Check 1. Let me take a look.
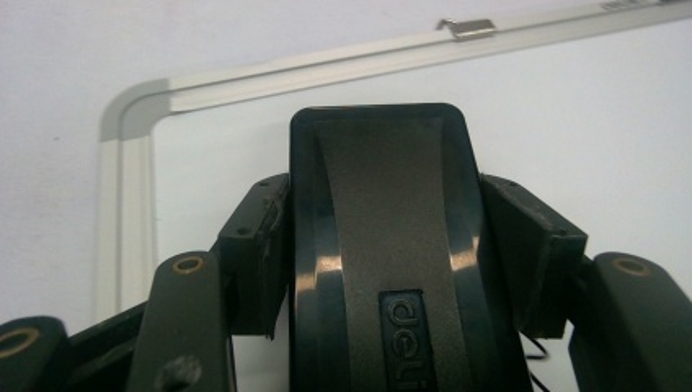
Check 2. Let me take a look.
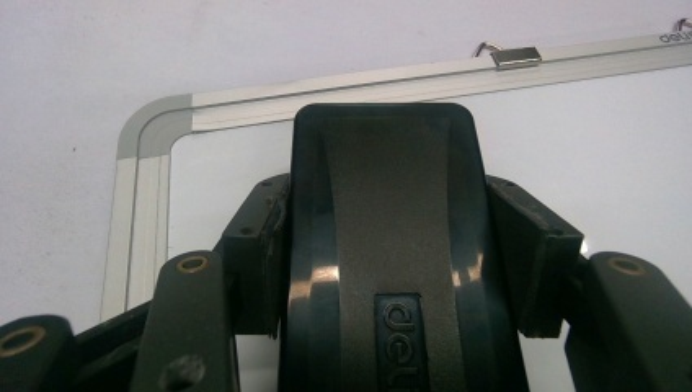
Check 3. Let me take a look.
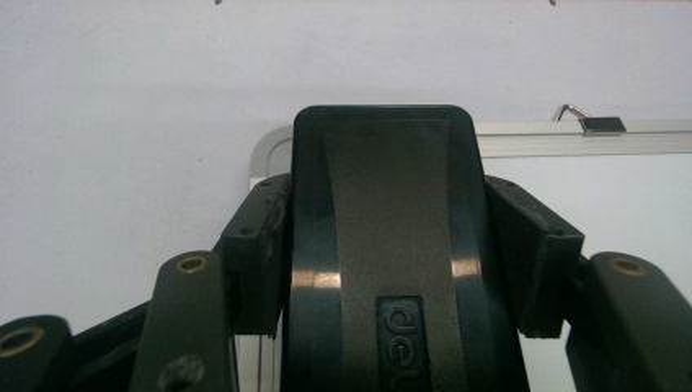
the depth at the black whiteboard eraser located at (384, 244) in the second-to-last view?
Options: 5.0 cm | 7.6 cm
7.6 cm
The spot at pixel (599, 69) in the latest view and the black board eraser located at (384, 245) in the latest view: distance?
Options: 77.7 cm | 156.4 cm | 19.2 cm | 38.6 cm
19.2 cm
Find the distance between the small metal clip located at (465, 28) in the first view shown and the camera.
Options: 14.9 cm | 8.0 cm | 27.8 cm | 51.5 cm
14.9 cm
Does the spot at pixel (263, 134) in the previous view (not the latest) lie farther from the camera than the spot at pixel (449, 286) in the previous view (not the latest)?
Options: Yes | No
Yes
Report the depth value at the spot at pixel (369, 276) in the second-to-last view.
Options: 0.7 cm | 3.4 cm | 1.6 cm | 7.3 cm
7.3 cm
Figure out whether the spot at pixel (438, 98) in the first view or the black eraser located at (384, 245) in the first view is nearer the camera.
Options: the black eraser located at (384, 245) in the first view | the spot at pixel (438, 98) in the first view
the black eraser located at (384, 245) in the first view
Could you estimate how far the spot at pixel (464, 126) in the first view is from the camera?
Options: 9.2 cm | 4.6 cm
9.2 cm
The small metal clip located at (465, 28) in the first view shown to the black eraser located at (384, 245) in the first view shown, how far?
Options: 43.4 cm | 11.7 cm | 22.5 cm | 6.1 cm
11.7 cm
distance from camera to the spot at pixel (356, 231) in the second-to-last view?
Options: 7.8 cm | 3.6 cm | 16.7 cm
7.8 cm
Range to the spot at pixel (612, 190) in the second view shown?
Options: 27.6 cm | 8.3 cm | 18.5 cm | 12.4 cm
12.4 cm
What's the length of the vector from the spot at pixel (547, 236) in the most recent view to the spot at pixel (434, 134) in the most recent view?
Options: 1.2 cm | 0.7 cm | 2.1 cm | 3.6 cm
3.6 cm
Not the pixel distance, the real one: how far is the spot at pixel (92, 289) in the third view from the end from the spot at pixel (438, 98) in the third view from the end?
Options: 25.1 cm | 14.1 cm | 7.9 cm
14.1 cm
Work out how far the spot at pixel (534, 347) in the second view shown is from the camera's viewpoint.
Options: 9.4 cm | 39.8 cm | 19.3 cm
9.4 cm
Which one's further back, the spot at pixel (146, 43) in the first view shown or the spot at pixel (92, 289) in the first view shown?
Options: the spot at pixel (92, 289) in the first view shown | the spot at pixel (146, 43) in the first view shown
the spot at pixel (146, 43) in the first view shown
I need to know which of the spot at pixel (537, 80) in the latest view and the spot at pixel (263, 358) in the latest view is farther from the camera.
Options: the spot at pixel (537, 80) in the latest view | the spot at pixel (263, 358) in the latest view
the spot at pixel (537, 80) in the latest view
